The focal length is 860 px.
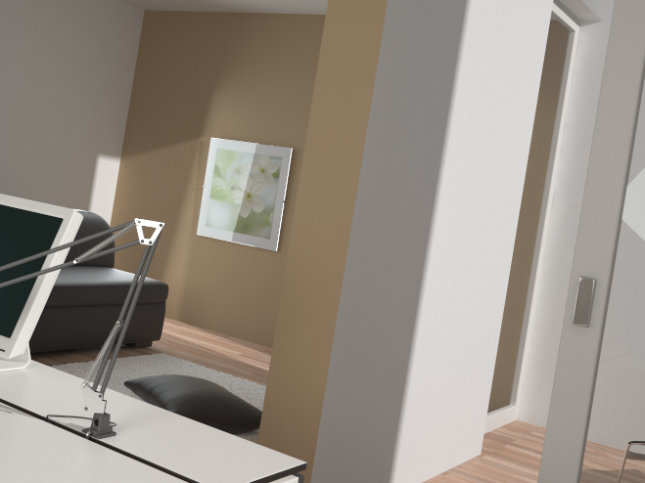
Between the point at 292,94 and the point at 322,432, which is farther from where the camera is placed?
the point at 292,94

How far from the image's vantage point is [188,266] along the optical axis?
719 centimetres

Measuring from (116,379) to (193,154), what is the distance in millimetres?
2791

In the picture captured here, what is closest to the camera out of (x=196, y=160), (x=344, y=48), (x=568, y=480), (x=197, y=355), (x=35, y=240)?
(x=35, y=240)

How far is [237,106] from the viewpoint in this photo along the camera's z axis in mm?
6990

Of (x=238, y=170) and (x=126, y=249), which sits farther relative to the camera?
(x=126, y=249)

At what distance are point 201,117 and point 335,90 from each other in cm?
416

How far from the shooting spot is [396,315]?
3.59 m

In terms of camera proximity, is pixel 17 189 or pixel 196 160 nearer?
pixel 17 189

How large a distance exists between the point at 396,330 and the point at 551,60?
249cm

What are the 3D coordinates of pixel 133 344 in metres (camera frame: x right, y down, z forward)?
(-1.29, 0.70, 5.85)

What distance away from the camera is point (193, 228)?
7180 mm

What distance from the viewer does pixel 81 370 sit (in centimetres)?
492

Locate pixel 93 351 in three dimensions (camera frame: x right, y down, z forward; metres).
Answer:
(-1.49, 0.72, 5.59)

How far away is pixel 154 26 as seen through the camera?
7.48 meters

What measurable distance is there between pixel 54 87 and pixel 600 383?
533cm

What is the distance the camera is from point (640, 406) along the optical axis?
9.04 feet

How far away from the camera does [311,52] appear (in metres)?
6.65

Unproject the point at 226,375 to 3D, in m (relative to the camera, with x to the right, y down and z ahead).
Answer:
(-0.60, 0.83, 5.40)

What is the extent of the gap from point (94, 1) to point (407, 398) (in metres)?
4.78

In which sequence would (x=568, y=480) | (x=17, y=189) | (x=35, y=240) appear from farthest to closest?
(x=17, y=189), (x=568, y=480), (x=35, y=240)

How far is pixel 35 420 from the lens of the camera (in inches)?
71.1

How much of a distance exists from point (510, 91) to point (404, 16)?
1.26 m
